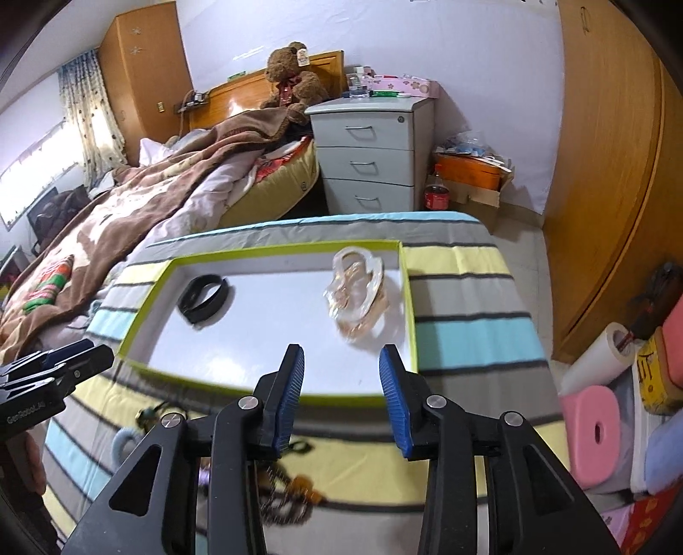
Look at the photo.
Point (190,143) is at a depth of 1052mm.
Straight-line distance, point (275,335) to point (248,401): 154mm.
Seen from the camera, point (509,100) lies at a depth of 757mm.
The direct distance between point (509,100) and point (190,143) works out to 1553mm.
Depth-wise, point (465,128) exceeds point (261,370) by 758mm.
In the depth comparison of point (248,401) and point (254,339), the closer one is point (248,401).
